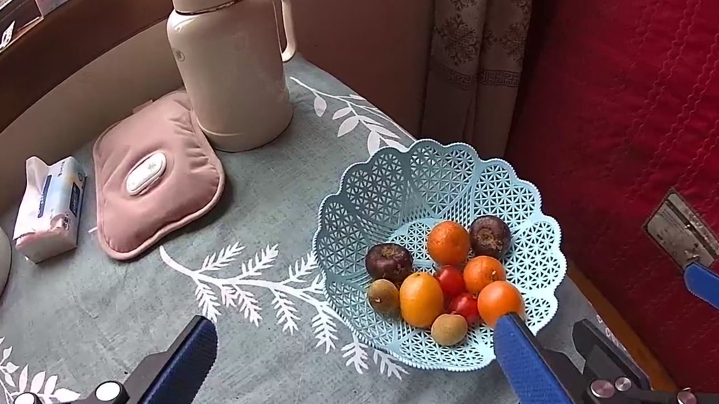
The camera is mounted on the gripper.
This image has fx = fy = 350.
I'd like to know the distance between the dark brown fruit at (391, 262) and the red tomato at (463, 305).
A) 1.9 in
B) 2.8 in
-> B)
How far should the jaws open to grab the dark brown fruit at (391, 262)?
A) 3.0 in
B) 5.8 in
C) 10.9 in
D) 1.6 in
-> D)
Report the depth value at the dark brown fruit at (391, 262).
A) 21.4 in
B) 11.2 in
-> B)
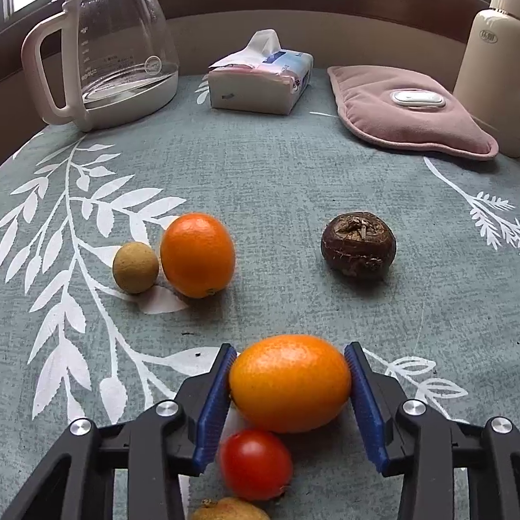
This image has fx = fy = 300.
I'd like to know the distance between the tomato at (256, 464) and the dark fruit at (357, 243).
A) 4.3 in
B) 7.7 in
-> A)
How far should the jaws open to grab the dark fruit at (357, 243)?
A) 2.2 in
B) 1.5 in
-> B)
Report the depth value at the tomato.
A) 3.2 in
B) 2.1 in
-> A)
